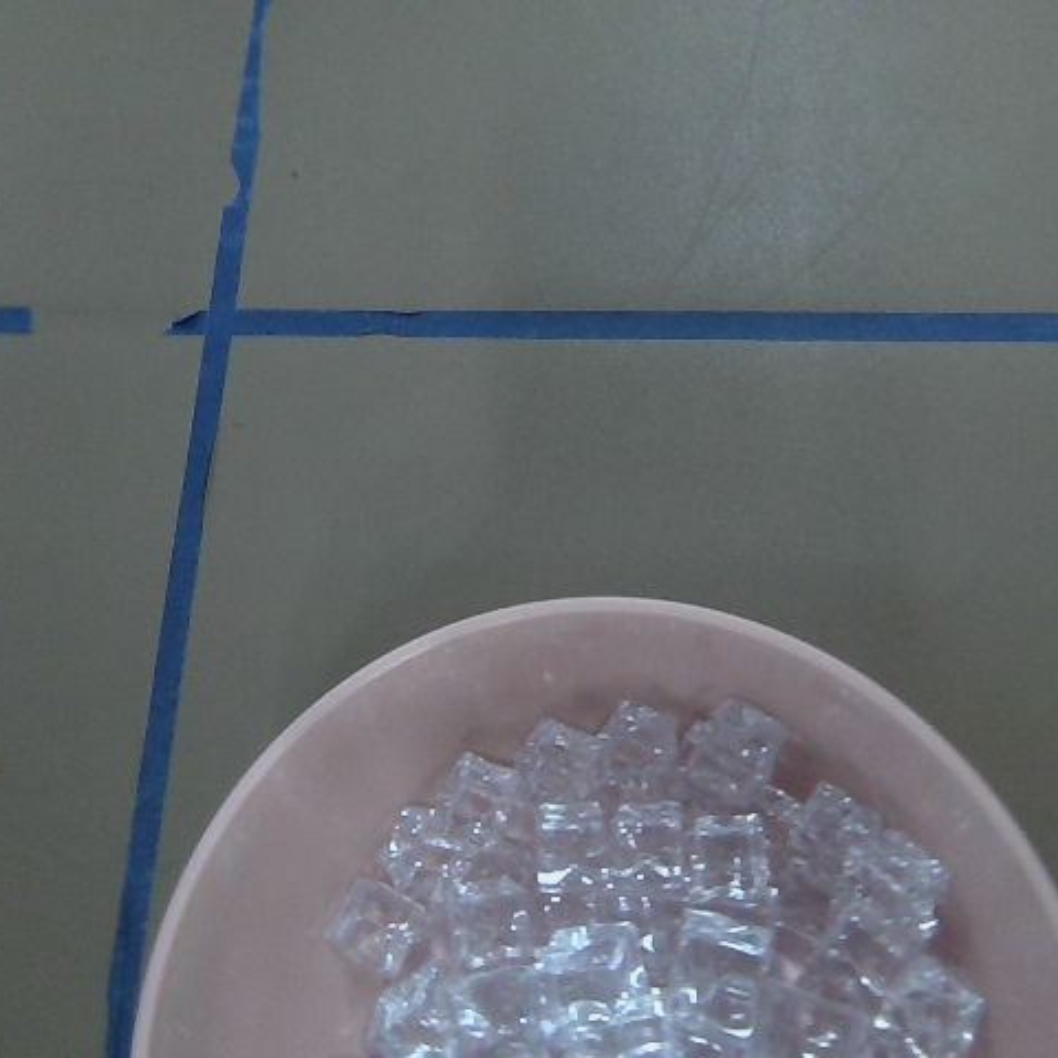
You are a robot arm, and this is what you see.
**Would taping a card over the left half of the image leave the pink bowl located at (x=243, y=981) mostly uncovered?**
No.

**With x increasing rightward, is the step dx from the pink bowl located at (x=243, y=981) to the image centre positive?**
Yes.

